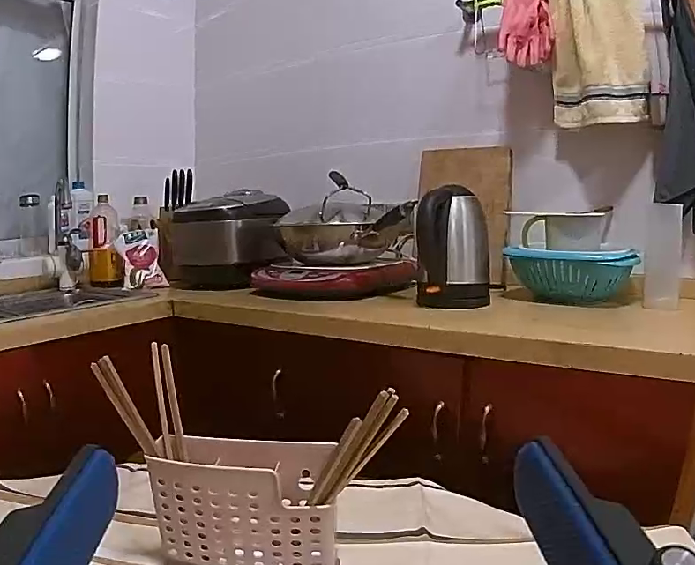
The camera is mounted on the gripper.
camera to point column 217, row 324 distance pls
Roughly 45.1 inches.
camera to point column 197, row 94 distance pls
Roughly 76.6 inches.
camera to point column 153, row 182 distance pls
Roughly 71.7 inches.
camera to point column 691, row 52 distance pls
Roughly 37.4 inches.
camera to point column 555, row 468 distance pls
Roughly 4.0 inches.
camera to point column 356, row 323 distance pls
Roughly 36.7 inches.
